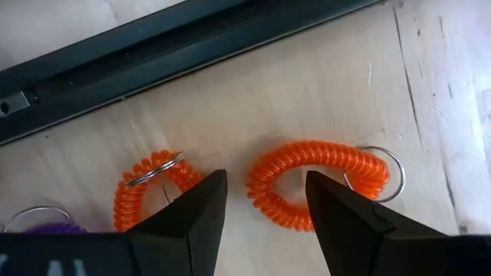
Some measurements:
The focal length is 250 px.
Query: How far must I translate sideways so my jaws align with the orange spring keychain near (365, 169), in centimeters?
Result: Right by 4.0 cm.
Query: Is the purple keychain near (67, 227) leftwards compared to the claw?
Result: Yes.
